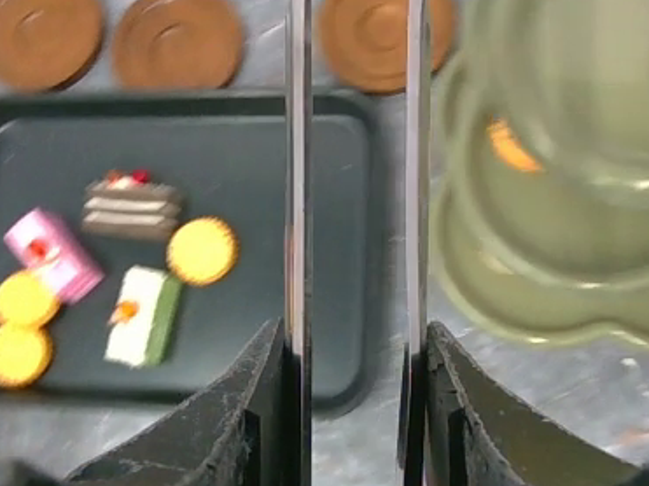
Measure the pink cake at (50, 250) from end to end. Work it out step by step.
Actual size ≈ 7.3 cm
Edge pixels: (19, 219), (90, 290)
Size in pixels = √((90 − 19)² + (290 − 219)²) = 100 px
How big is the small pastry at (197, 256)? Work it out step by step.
Actual size ≈ 5.3 cm
Edge pixels: (178, 276), (229, 225)
Size in pixels = √((229 − 178)² + (276 − 225)²) = 72 px
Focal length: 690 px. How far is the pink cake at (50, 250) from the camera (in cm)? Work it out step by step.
Depth = focal length × actual size ÷ size in pixels = 690 × 7.3 ÷ 100 = 50.4 cm
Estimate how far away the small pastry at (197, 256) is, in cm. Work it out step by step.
Depth = focal length × actual size ÷ size in pixels = 690 × 5.3 ÷ 72 = 50.8 cm
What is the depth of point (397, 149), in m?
0.518
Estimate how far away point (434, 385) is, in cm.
10.8
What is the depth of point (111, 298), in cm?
52.3
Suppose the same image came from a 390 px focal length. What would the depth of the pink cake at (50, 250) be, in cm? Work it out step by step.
Depth = focal length × actual size ÷ size in pixels = 390 × 7.3 ÷ 100 = 28.5 cm
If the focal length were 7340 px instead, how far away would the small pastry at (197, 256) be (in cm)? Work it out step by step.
Depth = focal length × actual size ÷ size in pixels = 7340 × 5.3 ÷ 72 = 540.3 cm
